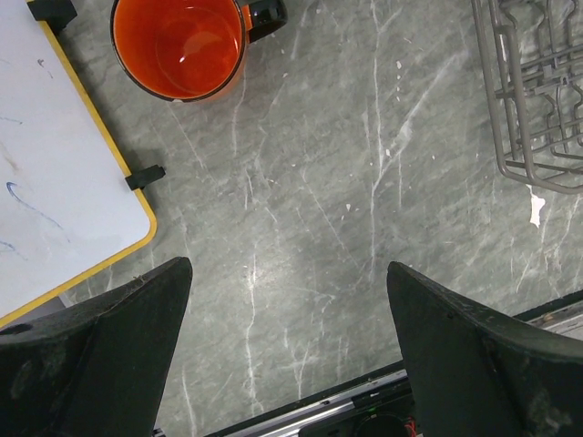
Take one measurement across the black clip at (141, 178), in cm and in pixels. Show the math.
Actual span ≈ 3.4 cm
Endpoints: (129, 185), (163, 168)
Span in the image = sqrt((163 - 129)^2 + (185 - 168)^2) = 38 px
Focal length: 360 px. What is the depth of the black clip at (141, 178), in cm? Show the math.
Distance = focal length * actual span / span in the image = 360 * 3.4 / 38 = 32.2 cm
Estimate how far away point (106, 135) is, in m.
0.31
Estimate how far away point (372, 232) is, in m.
0.38
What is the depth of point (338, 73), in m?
0.33
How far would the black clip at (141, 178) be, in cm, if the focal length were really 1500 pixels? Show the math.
Distance = focal length * actual span / span in the image = 1500 * 3.4 / 38 = 134.2 cm
